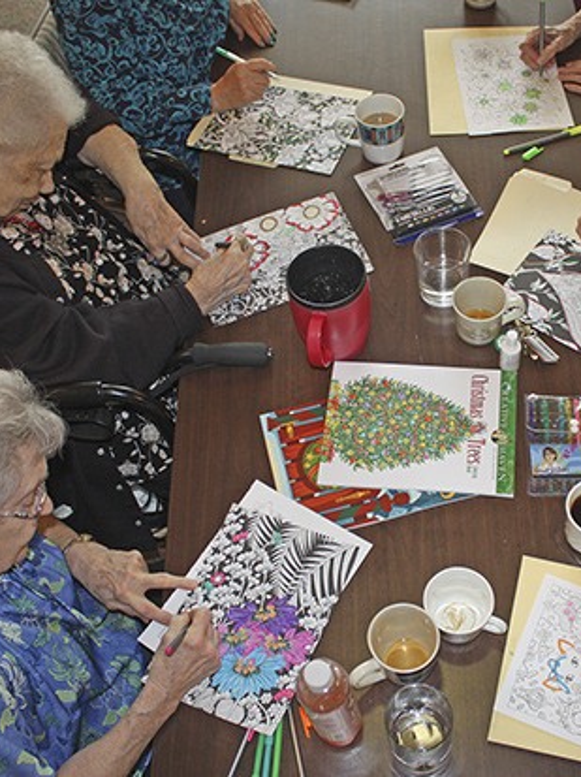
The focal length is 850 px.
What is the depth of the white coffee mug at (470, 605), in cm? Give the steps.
Edge pixels: (445, 568), (474, 639)
True span ≈ 12.7 cm
Apparent span = √((474 − 445)² + (639 − 568)²) = 77 px
Distance from the camera = focal length × true span / apparent span = 850 × 12.7 / 77 = 140.2 cm
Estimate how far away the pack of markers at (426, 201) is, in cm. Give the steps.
Edge pixels: (372, 211), (462, 179)
True span ≈ 22.1 cm
Apparent span = √((462 − 372)² + (211 − 179)²) = 96 px
Distance from the camera = focal length × true span / apparent span = 850 × 22.1 / 96 = 195.7 cm
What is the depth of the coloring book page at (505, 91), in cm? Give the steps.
Edge pixels: (459, 93), (565, 93)
True span ≈ 27.3 cm
Apparent span = 565 − 459 = 106 px
Distance from the camera = focal length × true span / apparent span = 850 × 27.3 / 106 = 218.9 cm
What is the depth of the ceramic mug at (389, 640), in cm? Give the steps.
Edge pixels: (422, 608), (354, 687)
True span ≈ 16.9 cm
Apparent span = √((422 − 354)² + (687 − 608)²) = 104 px
Distance from the camera = focal length × true span / apparent span = 850 × 16.9 / 104 = 138.1 cm
